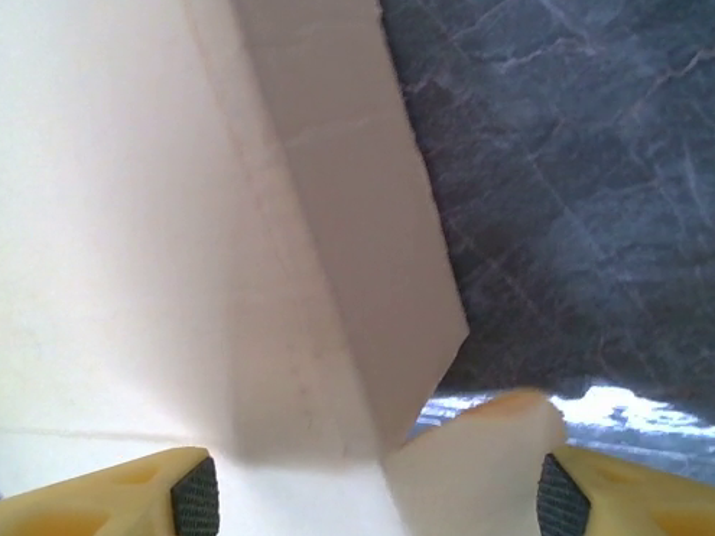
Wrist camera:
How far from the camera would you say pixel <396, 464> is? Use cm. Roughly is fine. Its depth is about 9 centimetres.
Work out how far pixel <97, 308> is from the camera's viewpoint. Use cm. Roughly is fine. That's 11 centimetres.
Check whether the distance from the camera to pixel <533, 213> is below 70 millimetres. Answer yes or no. No.
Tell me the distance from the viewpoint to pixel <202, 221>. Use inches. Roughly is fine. 3 inches or so.
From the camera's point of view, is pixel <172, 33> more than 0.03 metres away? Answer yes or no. Yes.
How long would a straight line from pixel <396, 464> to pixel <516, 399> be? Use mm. approx 30 millimetres
